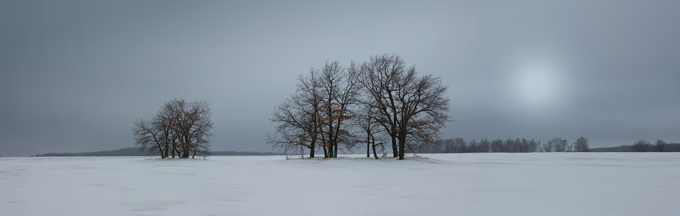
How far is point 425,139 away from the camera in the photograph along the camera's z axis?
95.9 feet

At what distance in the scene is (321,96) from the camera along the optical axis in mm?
33250

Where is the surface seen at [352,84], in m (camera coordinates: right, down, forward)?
(1.23, -2.28, 32.78)

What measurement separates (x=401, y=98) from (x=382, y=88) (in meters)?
1.91

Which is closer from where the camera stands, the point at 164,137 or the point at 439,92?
the point at 439,92

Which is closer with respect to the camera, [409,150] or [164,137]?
[409,150]

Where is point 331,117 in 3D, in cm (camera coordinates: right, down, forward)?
(-77, 84, 3142)

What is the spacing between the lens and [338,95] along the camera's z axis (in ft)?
108

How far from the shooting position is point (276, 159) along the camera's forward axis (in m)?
37.2

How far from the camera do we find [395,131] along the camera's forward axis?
95.4 feet

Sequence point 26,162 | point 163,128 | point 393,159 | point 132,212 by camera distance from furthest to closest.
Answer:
1. point 163,128
2. point 26,162
3. point 393,159
4. point 132,212

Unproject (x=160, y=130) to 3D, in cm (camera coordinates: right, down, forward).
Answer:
(-2286, 290, 4300)

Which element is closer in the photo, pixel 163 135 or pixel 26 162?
pixel 26 162

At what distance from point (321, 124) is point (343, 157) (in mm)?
4599

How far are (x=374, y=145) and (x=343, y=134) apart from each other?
3.39m

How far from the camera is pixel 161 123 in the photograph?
42250 millimetres

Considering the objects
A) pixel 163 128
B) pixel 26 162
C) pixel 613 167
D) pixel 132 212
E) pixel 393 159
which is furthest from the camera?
pixel 163 128

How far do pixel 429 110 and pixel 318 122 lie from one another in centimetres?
1028

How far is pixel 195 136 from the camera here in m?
41.7

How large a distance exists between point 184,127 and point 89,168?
64.2 ft

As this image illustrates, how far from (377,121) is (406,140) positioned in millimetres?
3515

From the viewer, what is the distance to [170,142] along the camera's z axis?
139ft

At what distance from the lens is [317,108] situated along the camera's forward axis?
32344mm
